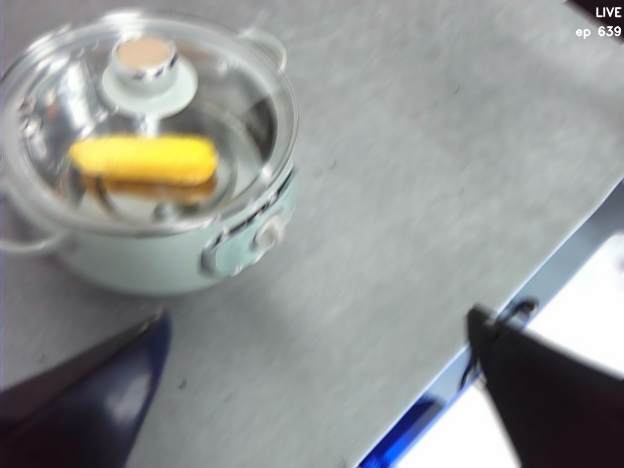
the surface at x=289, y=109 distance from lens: 40.3 centimeters.
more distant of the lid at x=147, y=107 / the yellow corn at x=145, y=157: The yellow corn.
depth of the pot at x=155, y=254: 34.2 centimeters.
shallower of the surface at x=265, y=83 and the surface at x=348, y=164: The surface at x=265, y=83.
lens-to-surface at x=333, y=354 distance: 43.8 centimeters.
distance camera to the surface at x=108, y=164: 39.8 centimeters.
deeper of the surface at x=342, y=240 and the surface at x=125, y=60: The surface at x=342, y=240.
